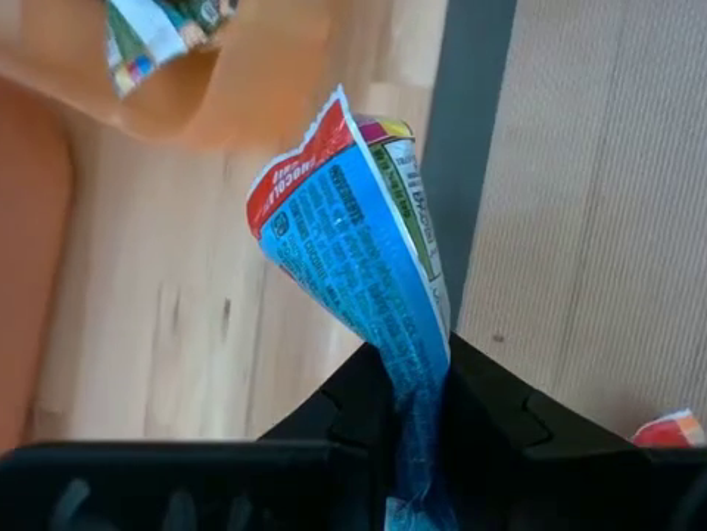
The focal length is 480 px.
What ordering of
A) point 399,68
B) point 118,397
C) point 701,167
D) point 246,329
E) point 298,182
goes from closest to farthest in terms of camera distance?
point 298,182, point 701,167, point 399,68, point 246,329, point 118,397

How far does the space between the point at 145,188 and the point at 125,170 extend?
14 millimetres

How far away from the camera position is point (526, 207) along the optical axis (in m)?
0.17

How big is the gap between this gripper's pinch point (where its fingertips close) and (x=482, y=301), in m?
0.08

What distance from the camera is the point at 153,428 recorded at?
0.751 ft

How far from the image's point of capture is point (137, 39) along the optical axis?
0.18 m

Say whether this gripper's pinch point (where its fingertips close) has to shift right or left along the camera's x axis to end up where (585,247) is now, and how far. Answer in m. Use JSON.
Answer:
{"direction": "right", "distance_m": 0.068}

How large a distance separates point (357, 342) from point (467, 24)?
0.13 m

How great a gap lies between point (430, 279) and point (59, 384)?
0.24 meters

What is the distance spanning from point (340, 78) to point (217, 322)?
0.12 metres

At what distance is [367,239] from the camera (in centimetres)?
8.1

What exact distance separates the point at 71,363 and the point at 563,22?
0.874ft

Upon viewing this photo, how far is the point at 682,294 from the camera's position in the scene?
0.512ft

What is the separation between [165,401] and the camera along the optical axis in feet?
0.74

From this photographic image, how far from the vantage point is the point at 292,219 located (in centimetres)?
8.7

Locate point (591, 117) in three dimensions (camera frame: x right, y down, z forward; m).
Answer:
(0.083, -0.052, 0.163)

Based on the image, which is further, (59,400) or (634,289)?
(59,400)

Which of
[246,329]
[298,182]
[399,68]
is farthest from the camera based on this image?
[246,329]

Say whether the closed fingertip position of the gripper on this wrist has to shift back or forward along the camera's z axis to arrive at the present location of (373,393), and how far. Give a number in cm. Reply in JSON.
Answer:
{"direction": "back", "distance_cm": 3.6}

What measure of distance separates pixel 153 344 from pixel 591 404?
0.19 m

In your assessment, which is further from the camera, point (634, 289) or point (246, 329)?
point (246, 329)

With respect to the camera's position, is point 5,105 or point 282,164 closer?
point 282,164

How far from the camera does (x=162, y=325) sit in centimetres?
22.4

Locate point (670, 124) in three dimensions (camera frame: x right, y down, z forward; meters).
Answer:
(0.106, -0.047, 0.155)

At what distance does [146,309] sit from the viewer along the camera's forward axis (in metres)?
0.23

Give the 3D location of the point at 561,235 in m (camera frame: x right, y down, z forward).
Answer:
(0.074, -0.011, 0.167)

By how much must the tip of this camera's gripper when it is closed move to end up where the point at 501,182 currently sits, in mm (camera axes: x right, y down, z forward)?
(40, -51, 65)
